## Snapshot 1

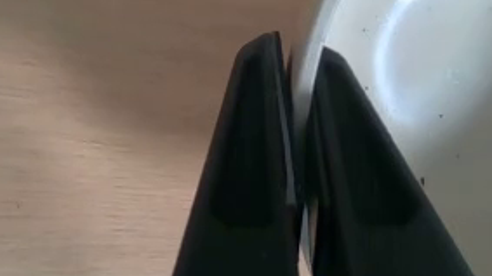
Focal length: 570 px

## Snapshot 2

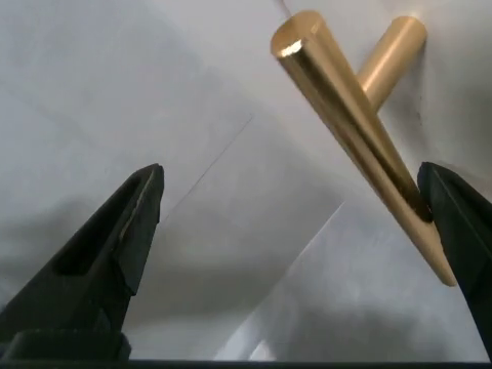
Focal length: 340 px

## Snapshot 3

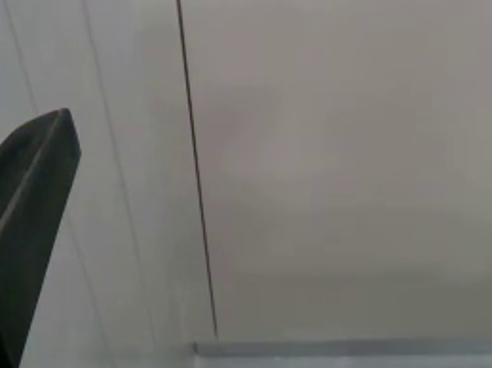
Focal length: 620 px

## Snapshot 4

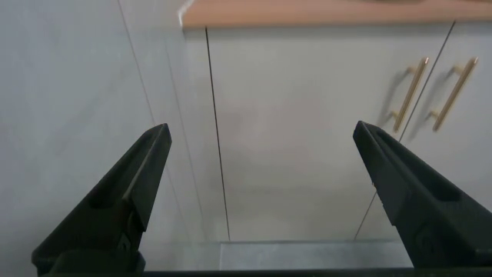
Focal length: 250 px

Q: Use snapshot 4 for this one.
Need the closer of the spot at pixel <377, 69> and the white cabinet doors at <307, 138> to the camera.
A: The spot at pixel <377, 69>
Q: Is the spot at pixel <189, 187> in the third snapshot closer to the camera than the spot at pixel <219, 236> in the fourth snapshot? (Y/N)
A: Y
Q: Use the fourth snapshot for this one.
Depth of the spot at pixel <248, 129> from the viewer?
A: Approximately 19.1 inches
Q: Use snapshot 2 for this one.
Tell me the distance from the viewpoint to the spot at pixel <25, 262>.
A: Approximately 22.4 inches
